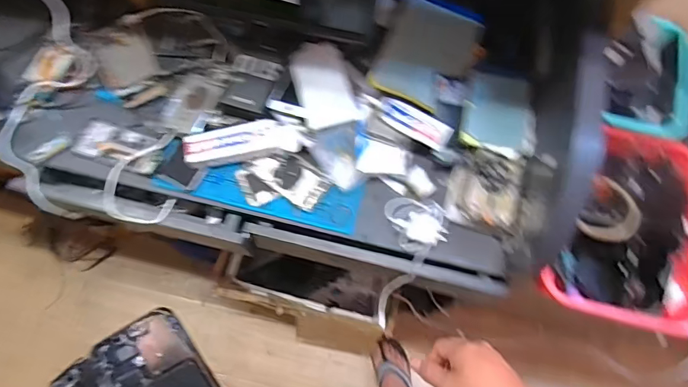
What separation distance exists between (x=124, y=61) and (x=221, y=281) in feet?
2.082

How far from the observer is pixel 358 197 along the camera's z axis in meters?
0.736

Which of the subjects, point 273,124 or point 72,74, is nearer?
point 273,124

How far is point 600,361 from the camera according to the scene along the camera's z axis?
1302mm

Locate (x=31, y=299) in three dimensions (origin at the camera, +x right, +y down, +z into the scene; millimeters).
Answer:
(-993, 336, 1389)

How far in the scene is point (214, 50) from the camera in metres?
0.797

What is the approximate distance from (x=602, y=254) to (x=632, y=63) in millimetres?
322

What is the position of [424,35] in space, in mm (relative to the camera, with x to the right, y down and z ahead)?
(140, -278, 781)

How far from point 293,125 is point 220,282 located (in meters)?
0.620

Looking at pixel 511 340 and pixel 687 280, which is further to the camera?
pixel 511 340

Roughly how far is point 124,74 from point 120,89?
0.165 ft

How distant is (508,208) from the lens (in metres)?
0.714

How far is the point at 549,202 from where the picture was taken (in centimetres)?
61.8

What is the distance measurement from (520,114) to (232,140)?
47.3 centimetres

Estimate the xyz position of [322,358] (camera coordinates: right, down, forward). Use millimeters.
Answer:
(-70, 507, 1395)

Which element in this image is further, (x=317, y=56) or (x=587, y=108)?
(x=317, y=56)

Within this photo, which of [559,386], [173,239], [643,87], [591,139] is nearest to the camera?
[591,139]

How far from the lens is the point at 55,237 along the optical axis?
1.372m

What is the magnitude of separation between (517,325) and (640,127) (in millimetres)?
876

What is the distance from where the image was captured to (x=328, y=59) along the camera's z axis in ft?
2.571

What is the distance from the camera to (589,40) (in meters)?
0.606

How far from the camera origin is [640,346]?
1.127 m

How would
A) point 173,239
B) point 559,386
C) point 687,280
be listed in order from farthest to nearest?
point 559,386
point 173,239
point 687,280
